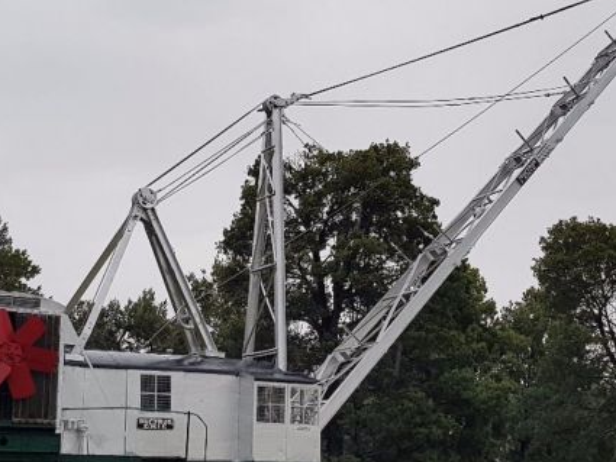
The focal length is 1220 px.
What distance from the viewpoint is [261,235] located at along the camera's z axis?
35.9m

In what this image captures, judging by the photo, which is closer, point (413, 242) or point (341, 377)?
point (341, 377)

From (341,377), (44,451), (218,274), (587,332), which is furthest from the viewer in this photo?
(218,274)

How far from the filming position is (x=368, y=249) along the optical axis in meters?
45.5

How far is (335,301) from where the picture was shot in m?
47.0

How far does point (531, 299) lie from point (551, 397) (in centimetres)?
2170

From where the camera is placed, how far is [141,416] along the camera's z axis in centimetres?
2936

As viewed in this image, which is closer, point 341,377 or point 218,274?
point 341,377

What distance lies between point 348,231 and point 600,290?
32.5 feet

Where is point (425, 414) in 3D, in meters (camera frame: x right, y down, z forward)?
(4.40, 6.90, 45.64)

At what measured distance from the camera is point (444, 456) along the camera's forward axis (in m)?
49.0

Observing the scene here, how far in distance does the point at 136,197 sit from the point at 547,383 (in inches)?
708

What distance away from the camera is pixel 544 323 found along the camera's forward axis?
2108 inches

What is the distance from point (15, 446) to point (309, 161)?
23.3 meters

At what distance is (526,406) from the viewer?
4430cm

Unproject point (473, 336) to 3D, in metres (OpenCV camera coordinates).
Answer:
(6.87, 4.40, 50.74)

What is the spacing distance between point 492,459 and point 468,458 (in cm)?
573

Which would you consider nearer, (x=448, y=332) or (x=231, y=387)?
(x=231, y=387)

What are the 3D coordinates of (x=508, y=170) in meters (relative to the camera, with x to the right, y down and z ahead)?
(5.75, -1.74, 35.24)

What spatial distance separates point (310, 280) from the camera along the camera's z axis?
46.9 meters

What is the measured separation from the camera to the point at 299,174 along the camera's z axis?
47.8m

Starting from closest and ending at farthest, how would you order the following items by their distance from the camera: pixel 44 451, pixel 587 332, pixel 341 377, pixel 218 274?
pixel 44 451, pixel 341 377, pixel 587 332, pixel 218 274

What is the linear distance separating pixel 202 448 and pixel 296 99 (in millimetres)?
10629
